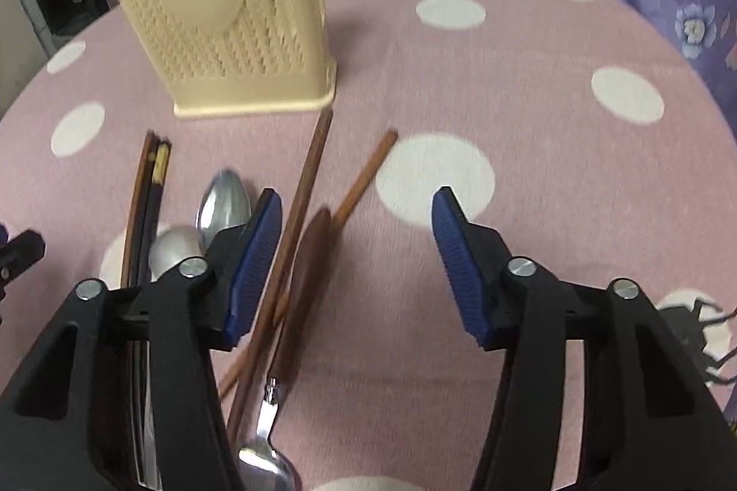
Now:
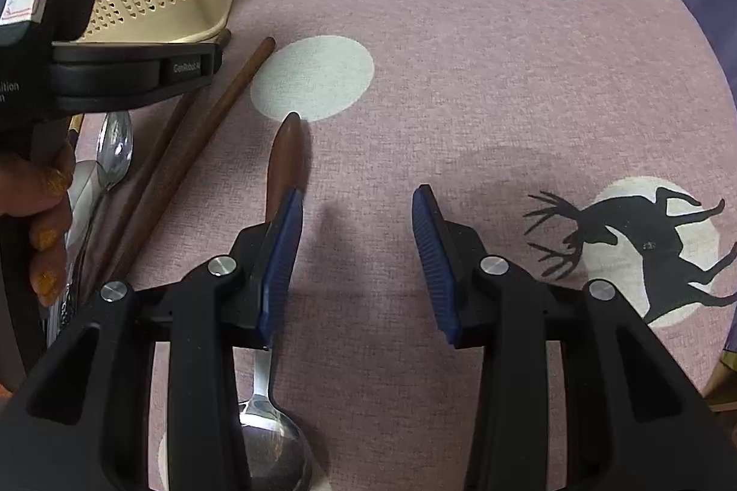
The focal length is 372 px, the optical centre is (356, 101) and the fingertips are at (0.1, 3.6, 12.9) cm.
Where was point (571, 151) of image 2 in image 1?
[642, 268]
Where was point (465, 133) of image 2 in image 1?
[570, 250]
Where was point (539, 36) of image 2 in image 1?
[624, 160]
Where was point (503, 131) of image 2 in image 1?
[596, 249]
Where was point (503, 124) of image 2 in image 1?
[596, 243]
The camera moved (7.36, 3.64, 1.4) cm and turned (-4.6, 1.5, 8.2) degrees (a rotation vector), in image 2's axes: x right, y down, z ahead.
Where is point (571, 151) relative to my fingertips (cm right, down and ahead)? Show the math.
In image 1: (642, 268)
Lens distortion: too large to triangulate
Estimated depth ~ 14.4 cm
Right of the camera ~ 9.5 cm
Down from the camera ~ 2.2 cm
Offset = (right, down, depth) - fingertips = (9.5, 2.2, 14.4) - (0.1, 3.6, 12.9) = (9.4, -1.4, 1.5) cm
Between the fingers? no
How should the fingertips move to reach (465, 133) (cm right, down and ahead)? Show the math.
In image 1: (570, 250)
Lens distortion: too large to triangulate
Estimated depth ~ 16.3 cm
Right of the camera = (x - centre x) * depth / focal length = (465 - 356) * 16.3 / 372 = 4.8 cm
Down from the camera = (y - centre y) * depth / focal length = (133 - 101) * 16.3 / 372 = 1.4 cm
Offset = (right, down, depth) - fingertips = (4.8, 1.4, 16.3) - (0.1, 3.6, 12.9) = (4.7, -2.2, 3.4) cm
Between the fingers? no
